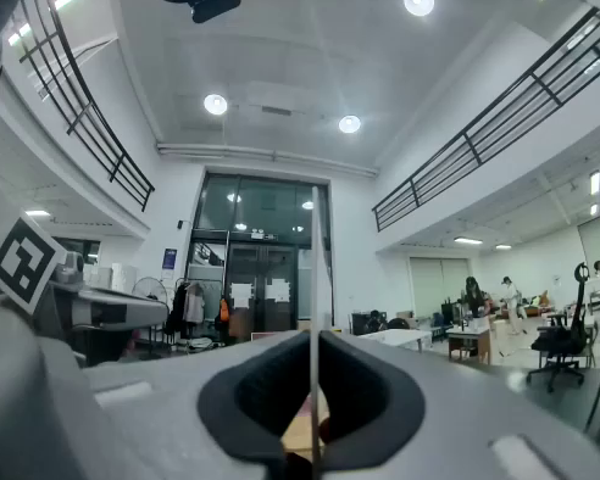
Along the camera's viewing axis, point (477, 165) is 192.4 centimeters out.
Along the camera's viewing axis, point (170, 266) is 359.8 centimeters out.
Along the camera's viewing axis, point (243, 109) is 359.7 centimeters out.
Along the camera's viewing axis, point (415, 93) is 288.9 centimeters out.
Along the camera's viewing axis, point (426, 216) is 294.0 centimeters out.
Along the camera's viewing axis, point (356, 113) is 371.3 centimeters out.
